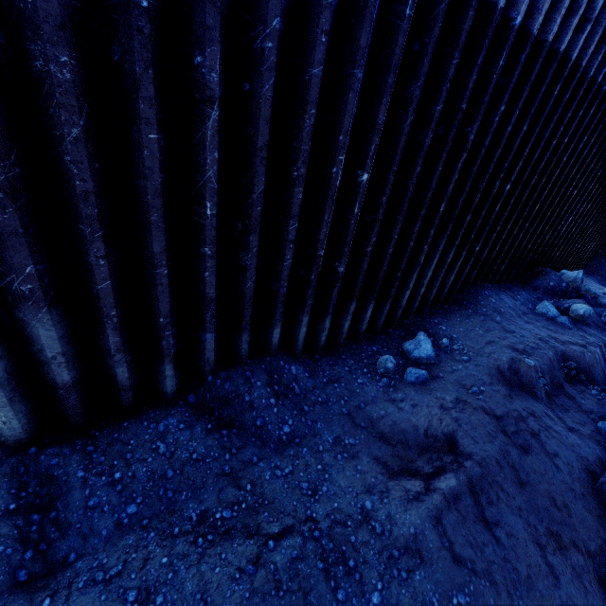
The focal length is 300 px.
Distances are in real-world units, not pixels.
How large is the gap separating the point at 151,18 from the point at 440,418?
566 centimetres

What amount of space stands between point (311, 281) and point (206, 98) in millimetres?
2463

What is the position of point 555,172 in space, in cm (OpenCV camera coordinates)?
(575, -297, 690)

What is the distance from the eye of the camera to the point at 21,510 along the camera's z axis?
295 cm

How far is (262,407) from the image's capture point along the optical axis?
419 centimetres

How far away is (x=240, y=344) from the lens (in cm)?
422

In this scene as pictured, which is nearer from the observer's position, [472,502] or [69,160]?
[69,160]

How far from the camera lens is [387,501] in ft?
12.4

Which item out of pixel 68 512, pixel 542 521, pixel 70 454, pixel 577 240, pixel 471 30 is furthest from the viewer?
pixel 577 240

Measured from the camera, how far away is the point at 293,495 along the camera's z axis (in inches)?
145

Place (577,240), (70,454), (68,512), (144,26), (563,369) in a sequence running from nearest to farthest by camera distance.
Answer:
(144,26) → (68,512) → (70,454) → (563,369) → (577,240)

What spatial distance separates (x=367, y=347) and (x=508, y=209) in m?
4.38

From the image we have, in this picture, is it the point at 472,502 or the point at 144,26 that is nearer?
the point at 144,26

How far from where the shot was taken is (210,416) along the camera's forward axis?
4047 millimetres

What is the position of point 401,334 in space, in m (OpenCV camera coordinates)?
(2.05, 0.66, 6.34)

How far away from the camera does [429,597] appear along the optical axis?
3.21 m

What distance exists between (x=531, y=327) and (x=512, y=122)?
4634mm

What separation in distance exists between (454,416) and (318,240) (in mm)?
3544

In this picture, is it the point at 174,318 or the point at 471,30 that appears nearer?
the point at 174,318

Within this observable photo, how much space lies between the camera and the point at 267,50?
2.55m

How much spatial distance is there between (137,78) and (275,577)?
4557 mm

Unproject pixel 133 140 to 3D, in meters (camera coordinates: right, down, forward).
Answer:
(-1.36, -1.29, 2.42)

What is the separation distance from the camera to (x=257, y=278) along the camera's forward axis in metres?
3.84
